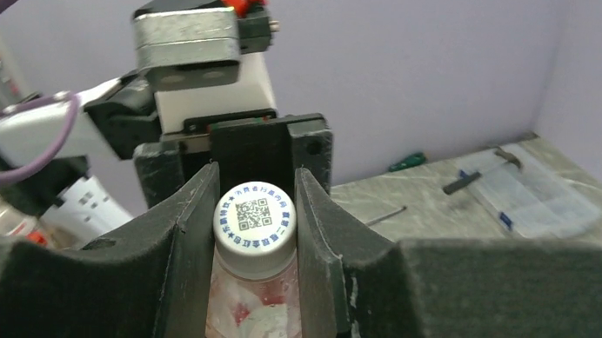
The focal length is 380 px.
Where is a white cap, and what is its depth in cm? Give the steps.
Pixel: (256, 211)
Endpoints: (255, 182), (255, 279)
Size in pixels = 279 - 182 = 97 px
True size: about 3.2 cm
Distance = focal length * true size / size in pixels = 380 * 3.2 / 97 = 12.5 cm
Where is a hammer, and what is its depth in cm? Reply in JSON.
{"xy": [461, 183], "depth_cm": 69.0}
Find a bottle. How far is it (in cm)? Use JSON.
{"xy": [253, 292], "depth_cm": 13.4}
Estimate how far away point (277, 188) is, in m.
0.130
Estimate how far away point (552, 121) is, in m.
0.794
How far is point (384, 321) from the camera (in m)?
0.042
